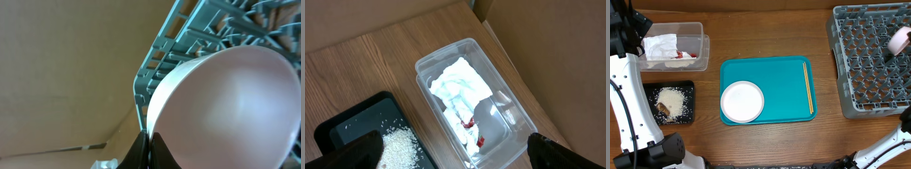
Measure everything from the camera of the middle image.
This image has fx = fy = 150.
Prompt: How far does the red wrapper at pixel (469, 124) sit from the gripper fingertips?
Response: It's 32.7 cm.

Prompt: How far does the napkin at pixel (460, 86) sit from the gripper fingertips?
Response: It's 35.2 cm.

